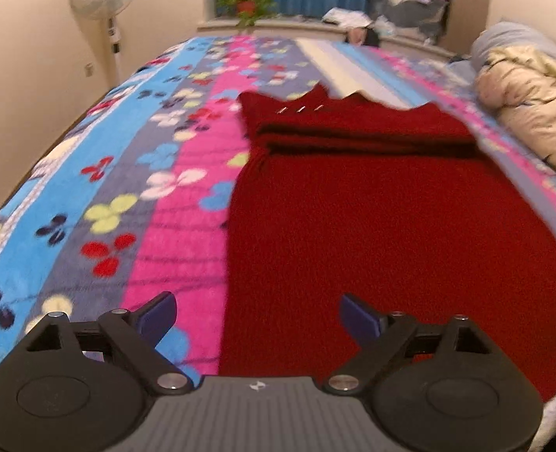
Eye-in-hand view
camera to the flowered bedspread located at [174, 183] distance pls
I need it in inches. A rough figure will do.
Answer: 14 inches.
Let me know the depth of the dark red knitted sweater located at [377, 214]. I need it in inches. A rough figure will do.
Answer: 13 inches.
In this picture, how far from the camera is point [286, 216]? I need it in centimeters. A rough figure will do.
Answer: 31 centimeters.
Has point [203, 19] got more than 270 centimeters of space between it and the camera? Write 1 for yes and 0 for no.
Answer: 0
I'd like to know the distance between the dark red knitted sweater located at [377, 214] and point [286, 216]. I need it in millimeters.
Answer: 107 millimeters.
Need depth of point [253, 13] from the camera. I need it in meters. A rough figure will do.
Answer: 1.69 meters.
